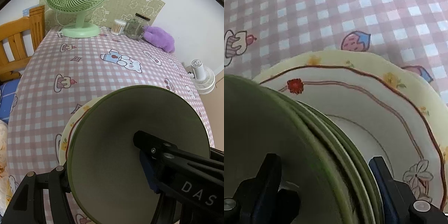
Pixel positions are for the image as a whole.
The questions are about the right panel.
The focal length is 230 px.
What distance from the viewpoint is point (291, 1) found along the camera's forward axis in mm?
248

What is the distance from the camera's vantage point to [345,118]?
168 millimetres

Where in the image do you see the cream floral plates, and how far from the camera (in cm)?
(400,123), 14.5 cm

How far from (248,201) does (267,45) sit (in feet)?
0.654

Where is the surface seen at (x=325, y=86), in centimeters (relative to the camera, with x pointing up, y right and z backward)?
(1.8, -0.7, -16.2)

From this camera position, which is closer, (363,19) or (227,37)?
(363,19)

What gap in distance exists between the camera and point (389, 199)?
0.085 metres

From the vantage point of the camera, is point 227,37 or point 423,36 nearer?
point 423,36

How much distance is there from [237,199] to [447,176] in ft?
0.409

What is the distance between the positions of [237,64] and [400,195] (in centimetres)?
22.7

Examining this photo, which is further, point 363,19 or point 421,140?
point 363,19

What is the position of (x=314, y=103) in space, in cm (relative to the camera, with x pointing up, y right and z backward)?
(0.6, -1.6, -16.8)

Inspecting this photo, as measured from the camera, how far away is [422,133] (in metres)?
0.137

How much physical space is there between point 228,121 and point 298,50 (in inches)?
5.56

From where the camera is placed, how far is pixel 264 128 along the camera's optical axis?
10.8 centimetres

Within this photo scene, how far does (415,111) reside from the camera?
14.1 centimetres

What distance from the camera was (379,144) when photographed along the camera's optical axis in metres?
0.159

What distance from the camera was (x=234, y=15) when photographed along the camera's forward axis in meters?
0.266
